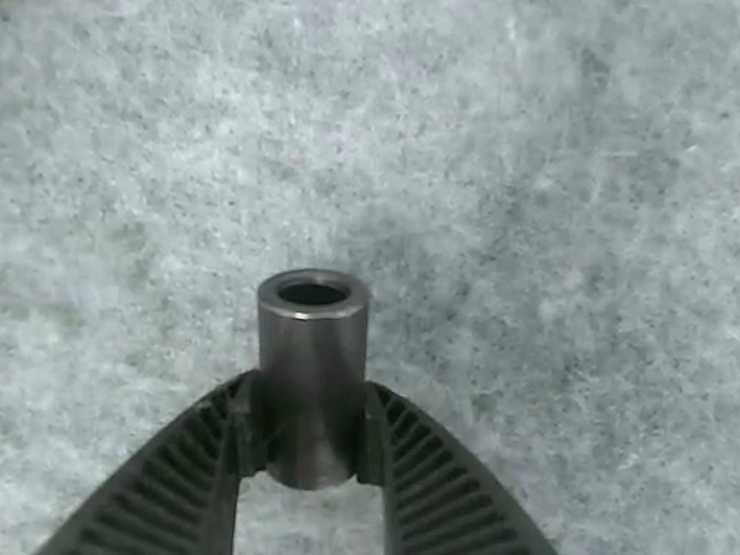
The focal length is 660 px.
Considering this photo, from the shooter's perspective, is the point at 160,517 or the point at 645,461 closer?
the point at 160,517

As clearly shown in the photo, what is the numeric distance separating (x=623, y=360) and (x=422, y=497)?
0.242 ft

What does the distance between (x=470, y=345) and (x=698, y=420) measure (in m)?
0.055

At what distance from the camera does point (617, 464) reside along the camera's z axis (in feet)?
0.490

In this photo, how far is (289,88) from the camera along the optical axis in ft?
0.482

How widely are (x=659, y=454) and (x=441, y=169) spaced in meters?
0.081

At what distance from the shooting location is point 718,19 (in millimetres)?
159

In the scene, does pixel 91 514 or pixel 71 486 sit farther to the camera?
pixel 71 486

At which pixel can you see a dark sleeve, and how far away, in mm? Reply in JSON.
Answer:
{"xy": [310, 357], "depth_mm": 112}

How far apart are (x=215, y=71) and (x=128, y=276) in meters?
0.048

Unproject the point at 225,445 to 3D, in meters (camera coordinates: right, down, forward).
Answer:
(-0.023, 0.027, 0.105)

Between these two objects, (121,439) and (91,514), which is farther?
(121,439)

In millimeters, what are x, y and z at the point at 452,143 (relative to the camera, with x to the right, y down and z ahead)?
(19, -30, 150)

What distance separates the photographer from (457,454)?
0.347ft

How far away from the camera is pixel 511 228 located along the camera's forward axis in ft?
0.493

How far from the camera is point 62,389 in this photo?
13.7 cm

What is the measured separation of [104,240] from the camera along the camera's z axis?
14.0 centimetres

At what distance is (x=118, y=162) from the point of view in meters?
0.142
